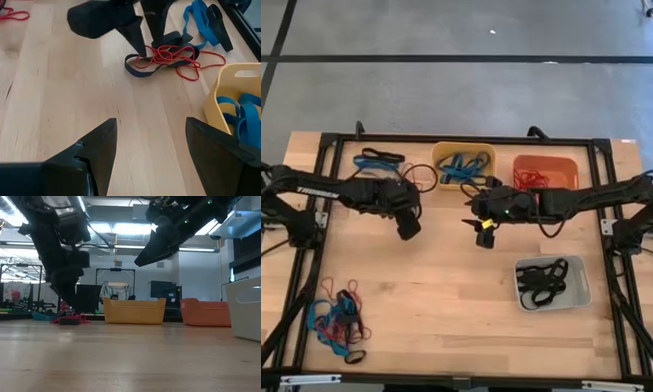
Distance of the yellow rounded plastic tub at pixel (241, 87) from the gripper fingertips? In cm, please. Approximately 25.2 centimeters
